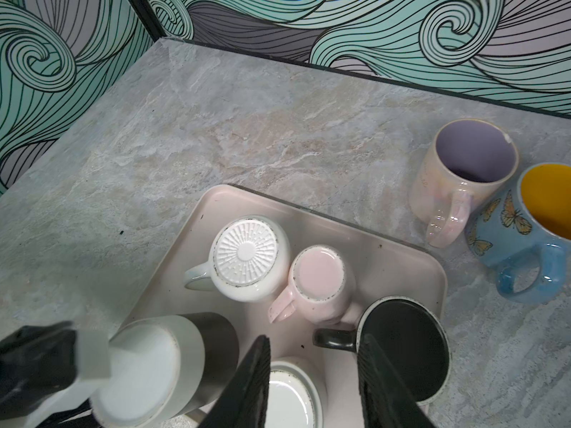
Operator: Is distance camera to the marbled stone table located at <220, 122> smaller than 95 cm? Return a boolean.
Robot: True
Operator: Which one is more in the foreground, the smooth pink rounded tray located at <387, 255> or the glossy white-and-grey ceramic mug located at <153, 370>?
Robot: The glossy white-and-grey ceramic mug.
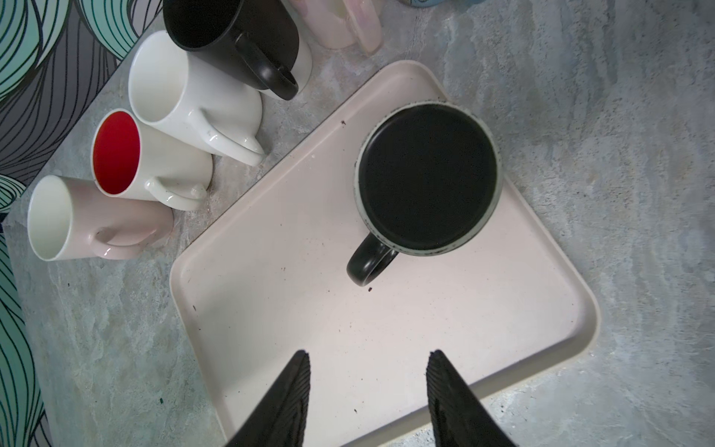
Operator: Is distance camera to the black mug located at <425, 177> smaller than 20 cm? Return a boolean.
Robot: True
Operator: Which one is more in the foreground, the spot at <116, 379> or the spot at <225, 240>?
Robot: The spot at <225, 240>.
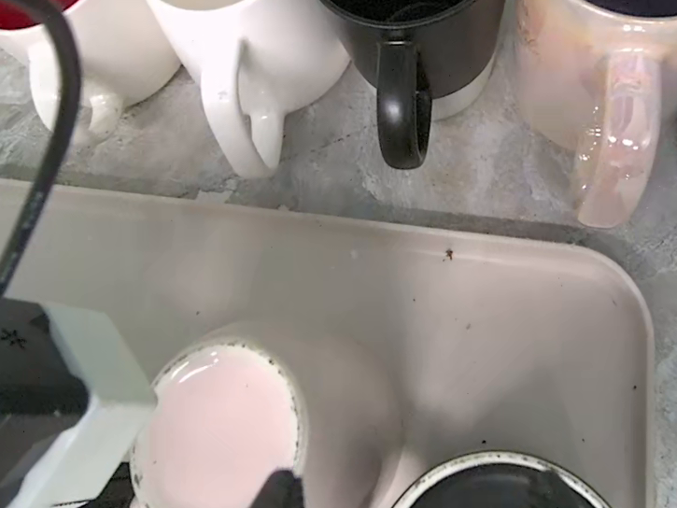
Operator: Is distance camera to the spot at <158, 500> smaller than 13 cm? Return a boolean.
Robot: False
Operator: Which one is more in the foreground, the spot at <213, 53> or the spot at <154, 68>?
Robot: The spot at <213, 53>.
